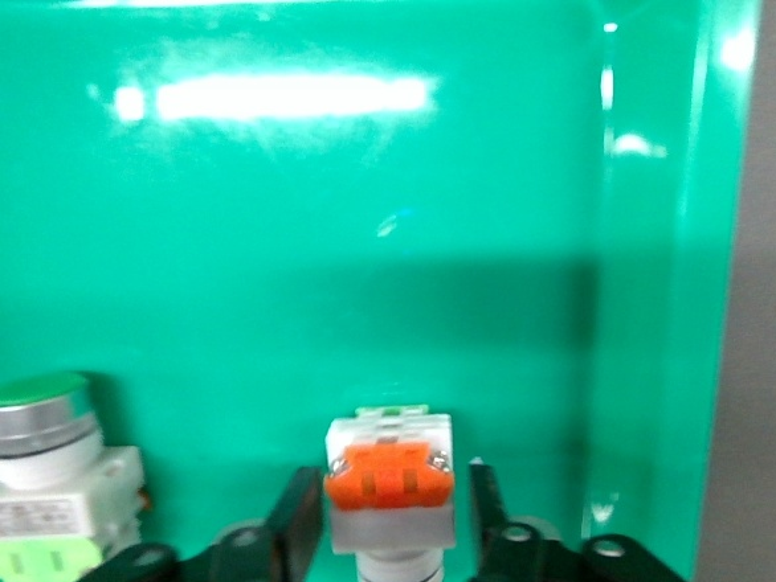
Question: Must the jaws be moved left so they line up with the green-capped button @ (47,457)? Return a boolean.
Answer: True

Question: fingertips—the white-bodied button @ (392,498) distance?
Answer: 23 mm.

